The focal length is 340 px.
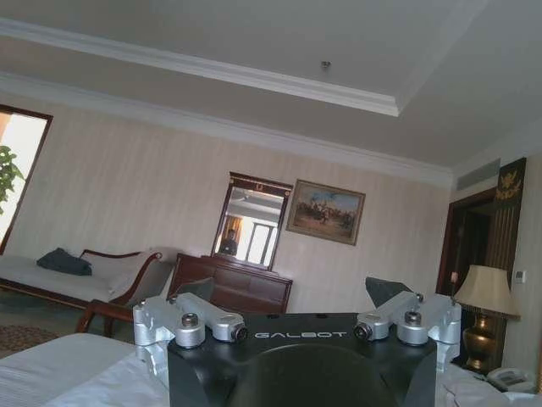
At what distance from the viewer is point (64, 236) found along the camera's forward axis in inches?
147.55

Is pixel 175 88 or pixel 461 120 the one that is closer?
pixel 461 120

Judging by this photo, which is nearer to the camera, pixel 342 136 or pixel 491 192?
pixel 491 192

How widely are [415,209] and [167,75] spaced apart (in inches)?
115.28

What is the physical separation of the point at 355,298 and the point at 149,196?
8.362ft

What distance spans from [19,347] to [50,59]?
2.737m

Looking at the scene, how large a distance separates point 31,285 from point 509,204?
13.553 ft

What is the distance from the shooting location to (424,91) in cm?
248.4

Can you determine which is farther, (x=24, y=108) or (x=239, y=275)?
(x=24, y=108)

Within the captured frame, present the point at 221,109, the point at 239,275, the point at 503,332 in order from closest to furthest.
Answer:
the point at 503,332 → the point at 239,275 → the point at 221,109

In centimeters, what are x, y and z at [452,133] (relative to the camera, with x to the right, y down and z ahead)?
(162.3, -67.6, 299.3)

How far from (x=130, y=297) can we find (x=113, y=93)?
240.0 centimetres

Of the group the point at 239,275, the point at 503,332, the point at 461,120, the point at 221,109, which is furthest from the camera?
the point at 221,109

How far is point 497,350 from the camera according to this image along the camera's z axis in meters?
2.384

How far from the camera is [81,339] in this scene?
1554 millimetres

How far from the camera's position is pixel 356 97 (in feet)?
9.532

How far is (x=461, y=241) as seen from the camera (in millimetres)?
3460

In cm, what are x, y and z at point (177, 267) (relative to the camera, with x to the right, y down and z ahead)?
(-91.3, 56.6, 322.3)

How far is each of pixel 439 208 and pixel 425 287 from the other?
88.4cm

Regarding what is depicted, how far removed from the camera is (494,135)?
2.847m

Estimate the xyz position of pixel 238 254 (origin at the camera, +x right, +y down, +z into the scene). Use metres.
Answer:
(-0.368, 0.501, 3.654)

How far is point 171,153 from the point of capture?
3884mm

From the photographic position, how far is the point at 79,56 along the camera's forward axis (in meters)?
3.144
